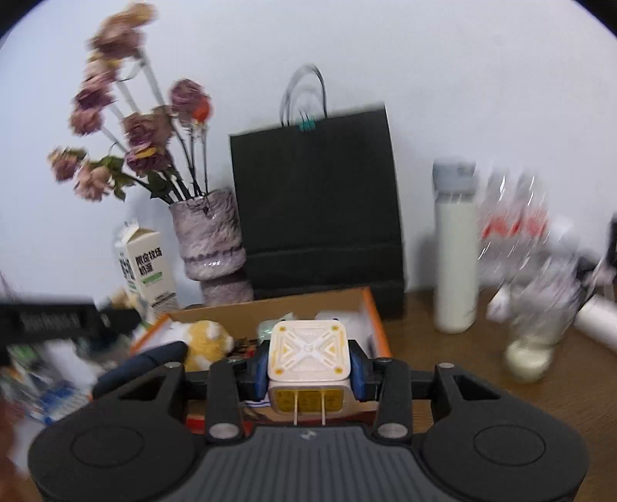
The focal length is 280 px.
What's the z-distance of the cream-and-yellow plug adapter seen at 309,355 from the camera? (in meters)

0.108 meters

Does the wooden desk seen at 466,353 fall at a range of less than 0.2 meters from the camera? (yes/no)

no

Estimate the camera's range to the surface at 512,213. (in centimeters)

41.3 centimeters

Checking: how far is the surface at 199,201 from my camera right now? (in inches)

17.6 inches

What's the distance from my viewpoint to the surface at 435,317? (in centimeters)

40.0 centimeters

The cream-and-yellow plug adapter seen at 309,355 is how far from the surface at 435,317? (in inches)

13.8 inches

